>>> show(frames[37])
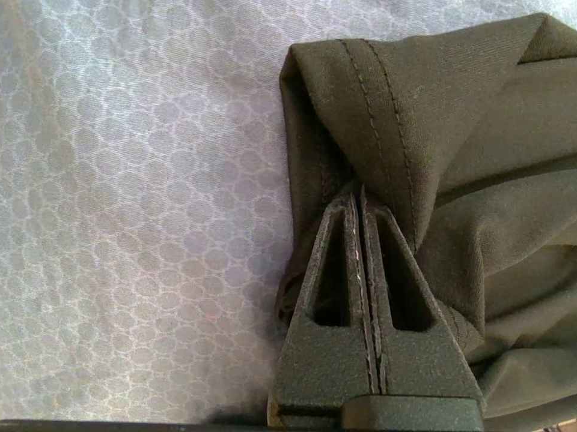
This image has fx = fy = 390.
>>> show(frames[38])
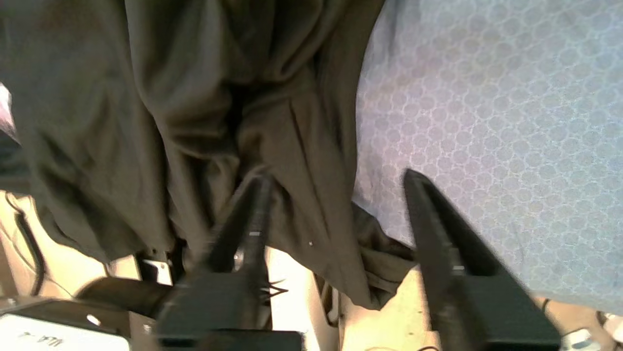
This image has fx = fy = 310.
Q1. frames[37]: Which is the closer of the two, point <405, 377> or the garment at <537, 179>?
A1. Point <405, 377>.

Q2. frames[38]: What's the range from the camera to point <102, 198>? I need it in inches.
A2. 7.6 inches.

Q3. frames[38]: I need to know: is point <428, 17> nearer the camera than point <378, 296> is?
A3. Yes.

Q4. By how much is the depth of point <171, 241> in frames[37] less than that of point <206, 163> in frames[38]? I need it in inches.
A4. 1.9 inches.

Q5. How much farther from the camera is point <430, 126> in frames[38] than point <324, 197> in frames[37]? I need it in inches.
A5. 0.8 inches.

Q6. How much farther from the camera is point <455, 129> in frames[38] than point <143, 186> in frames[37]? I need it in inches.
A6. 1.0 inches.

